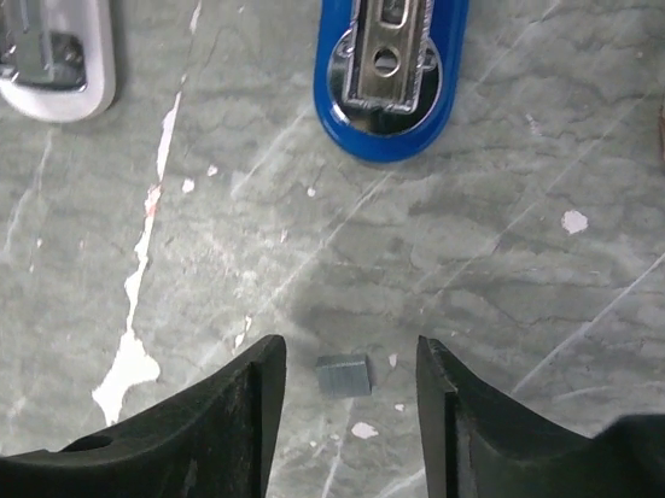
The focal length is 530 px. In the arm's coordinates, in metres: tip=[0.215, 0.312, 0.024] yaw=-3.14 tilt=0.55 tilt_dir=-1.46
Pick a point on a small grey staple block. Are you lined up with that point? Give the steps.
Small grey staple block: pixel (344, 382)
Where the gripper would land: (356, 329)
Error right in the image: about -0.004 m
Error up in the image: about -0.019 m
Image right, in the arm's axes = (cos(yaw), sin(yaw)) = (cos(-3.14), sin(-3.14)) = (-1.000, -0.002)
Image up, in the arm's axes = (-sin(yaw), cos(yaw)) = (0.002, -1.000)
Move = error right * image right + error up * image up = -0.004 * (-1.000, -0.002) + (-0.019) * (0.002, -1.000) = (0.004, 0.019) m
Target = tip + move = (0.215, 0.312) + (0.004, 0.019) = (0.219, 0.331) m
Distance to move = sqrt(0.004^2 + 0.019^2) = 0.019 m
Lined up (within 0.02 m)? 0.019 < 0.02, so yes
